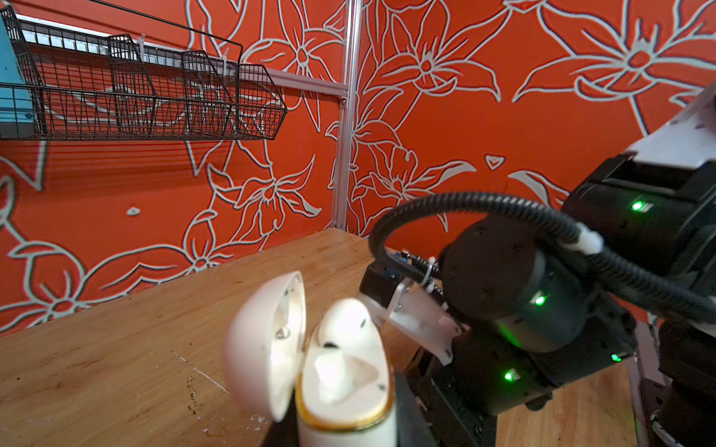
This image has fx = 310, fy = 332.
Q1. I want to know how far point [433, 398] is from the camera. Round it. Use a full sentence.
A1. The range from the camera to point [433, 398] is 9 inches.

Q2. Relative to the camera, is the open cream case at [345, 430] nearer than point [269, 29]? True or false?
A2. True.

Q3. Judging from the image, how far is the open cream case at [345, 430] from point [704, 17]? Round it. Use a full sentence.
A3. The open cream case at [345, 430] and point [704, 17] are 32 inches apart.

Q4. What depth does the camera see point [11, 96] at? Round it. Use a full sentence.
A4. From the lens, point [11, 96] is about 11 inches away.

Q5. Need depth of point [217, 172] from the camera. Round it. Use a full sentence.
A5. Point [217, 172] has a depth from the camera of 26 inches.

Q6. Estimate depth: point [507, 323]. Round it. Use a full sentence.
A6. From the viewpoint of this photo, point [507, 323] is 6 inches away.

Q7. Distance of point [704, 17] from the lens? Round it. Use a full sentence.
A7. The depth of point [704, 17] is 20 inches.

